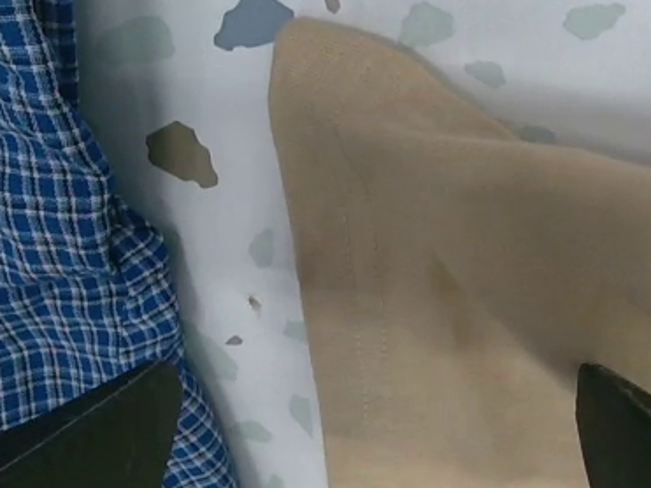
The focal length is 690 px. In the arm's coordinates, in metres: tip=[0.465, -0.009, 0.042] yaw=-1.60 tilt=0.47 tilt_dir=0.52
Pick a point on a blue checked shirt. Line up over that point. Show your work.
Blue checked shirt: at (6, 285)
Going straight down, the gripper lands at: (405, 319)
Error right in the image ≈ -0.095 m
Error up in the image ≈ 0.008 m
Image right, in the arm's axes = (cos(yaw), sin(yaw)) = (cos(-1.60), sin(-1.60)) = (-0.029, -1.000)
Image up, in the arm's axes = (-sin(yaw), cos(yaw)) = (1.000, -0.029)
Move = error right × image right + error up × image up = -0.095 × (-0.029, -1.000) + 0.008 × (1.000, -0.029) = (0.011, 0.095) m
Goal = tip + move = (0.465, -0.009) + (0.011, 0.095) = (0.476, 0.086) m
Length of the move = √(0.011² + 0.095²) = 0.096 m
Lined up before moving (within 0.02 m)? 0.096 ≥ 0.02, so no
